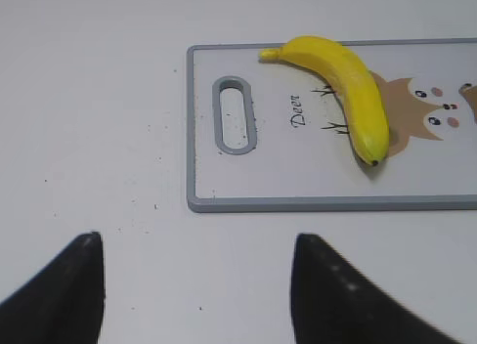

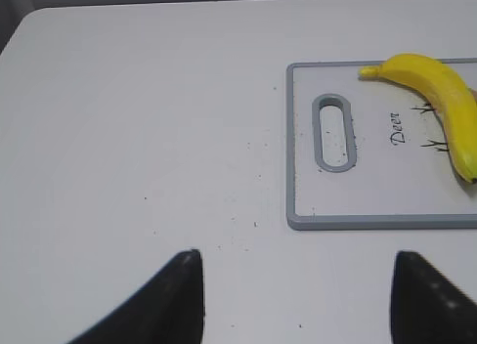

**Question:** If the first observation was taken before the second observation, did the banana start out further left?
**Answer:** yes

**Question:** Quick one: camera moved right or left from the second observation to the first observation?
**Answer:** right

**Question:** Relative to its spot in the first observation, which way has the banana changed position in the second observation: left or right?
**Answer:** right

